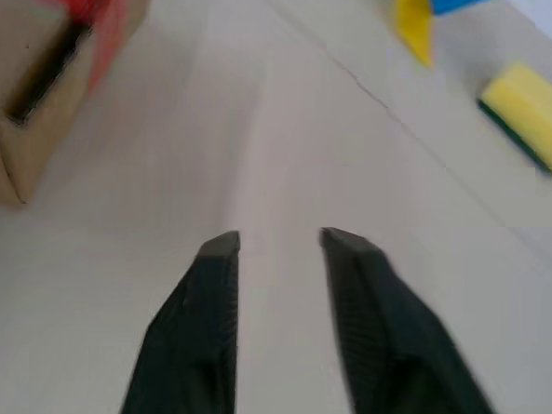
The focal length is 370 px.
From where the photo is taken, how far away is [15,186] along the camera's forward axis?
0.135 metres

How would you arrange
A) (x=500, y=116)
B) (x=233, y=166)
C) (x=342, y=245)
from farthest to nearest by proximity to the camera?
(x=500, y=116) > (x=233, y=166) > (x=342, y=245)

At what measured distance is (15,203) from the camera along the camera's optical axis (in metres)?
0.146

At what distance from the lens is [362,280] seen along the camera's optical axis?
0.070 metres

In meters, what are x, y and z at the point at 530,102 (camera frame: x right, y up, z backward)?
(0.238, 0.098, -0.349)

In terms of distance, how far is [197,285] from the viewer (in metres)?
0.068

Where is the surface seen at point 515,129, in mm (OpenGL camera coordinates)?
(230, 74, -358)

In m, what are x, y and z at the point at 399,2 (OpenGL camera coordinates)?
(0.118, 0.196, -0.353)

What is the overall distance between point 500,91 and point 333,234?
1.136ft

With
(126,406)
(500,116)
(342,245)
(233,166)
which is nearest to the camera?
(126,406)

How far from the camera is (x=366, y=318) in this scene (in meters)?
0.067

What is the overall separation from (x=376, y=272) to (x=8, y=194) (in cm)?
14.4

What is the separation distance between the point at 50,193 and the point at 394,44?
1.091ft

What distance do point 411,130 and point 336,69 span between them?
0.080 meters

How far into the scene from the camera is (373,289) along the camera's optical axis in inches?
2.63

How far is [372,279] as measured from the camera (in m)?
0.069

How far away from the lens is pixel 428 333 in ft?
0.201

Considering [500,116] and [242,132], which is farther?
[500,116]

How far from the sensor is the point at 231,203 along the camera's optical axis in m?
0.195

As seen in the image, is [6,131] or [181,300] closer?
[181,300]

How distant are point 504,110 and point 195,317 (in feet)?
1.276

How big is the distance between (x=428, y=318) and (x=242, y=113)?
194 mm
